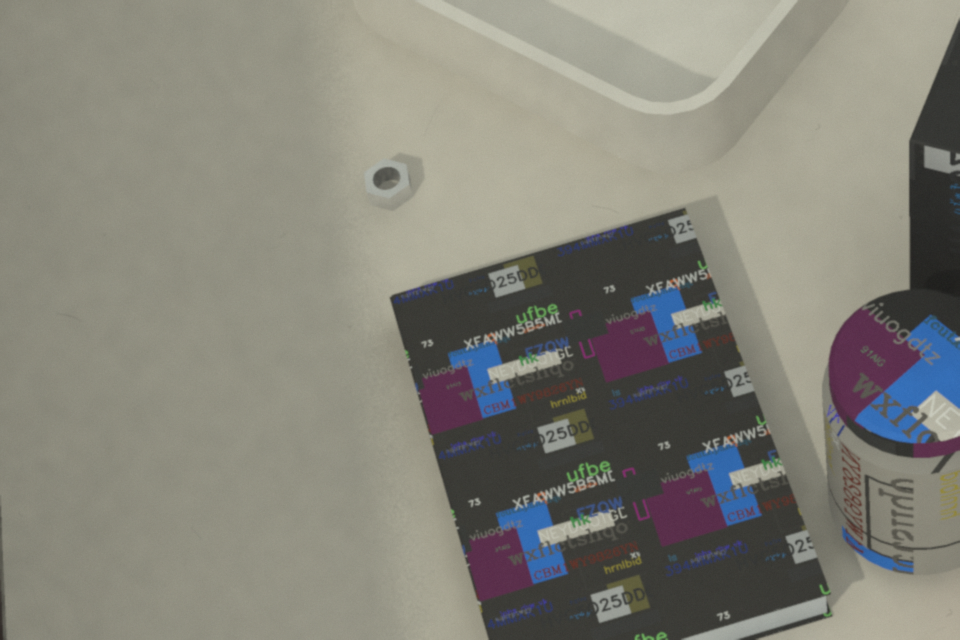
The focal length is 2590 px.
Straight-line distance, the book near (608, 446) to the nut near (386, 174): 7 inches.
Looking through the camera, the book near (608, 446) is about 41 inches away.
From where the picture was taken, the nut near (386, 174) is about 45 inches away.
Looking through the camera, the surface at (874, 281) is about 43 inches away.
